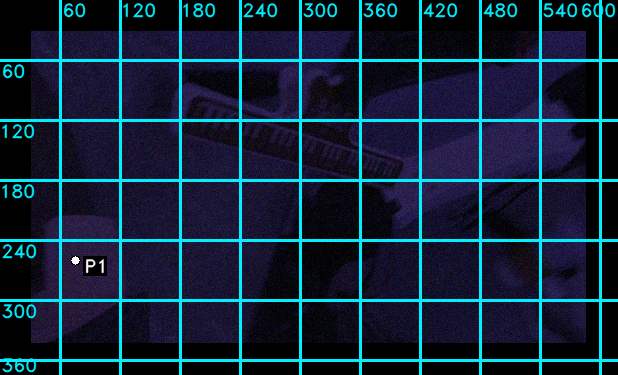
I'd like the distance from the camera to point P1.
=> ~0.296 m
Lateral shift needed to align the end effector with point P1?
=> 0.112 m left
